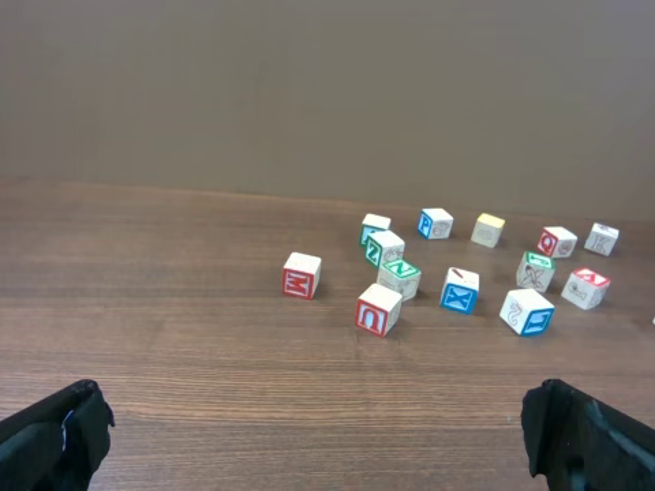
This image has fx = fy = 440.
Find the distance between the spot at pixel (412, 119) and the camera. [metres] Maybe 0.586 m.
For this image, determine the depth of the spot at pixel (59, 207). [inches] It's about 20.4 in away.
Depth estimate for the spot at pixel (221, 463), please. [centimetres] About 26.4 cm.
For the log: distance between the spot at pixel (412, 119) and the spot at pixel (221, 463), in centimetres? Roughly 47.3 cm in a straight line.
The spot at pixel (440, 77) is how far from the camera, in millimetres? I'd say 561 mm.
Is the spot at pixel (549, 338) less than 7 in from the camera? no
